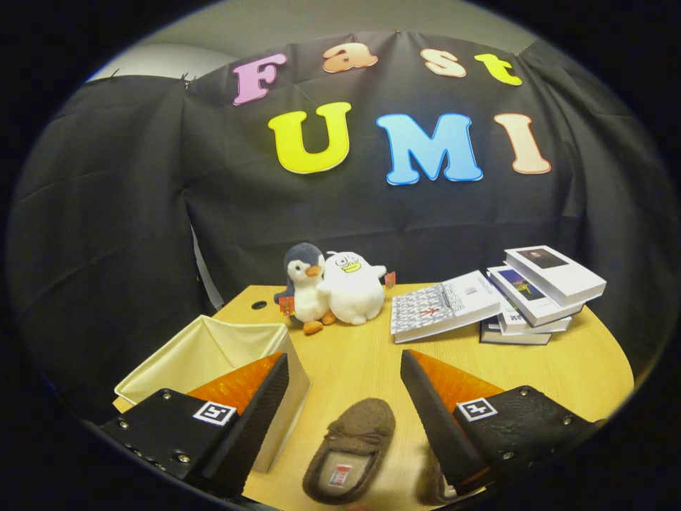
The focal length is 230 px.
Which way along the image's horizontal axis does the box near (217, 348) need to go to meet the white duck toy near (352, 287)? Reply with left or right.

right

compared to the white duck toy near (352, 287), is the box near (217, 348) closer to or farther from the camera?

closer

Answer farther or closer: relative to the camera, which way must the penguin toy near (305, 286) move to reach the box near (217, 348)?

closer

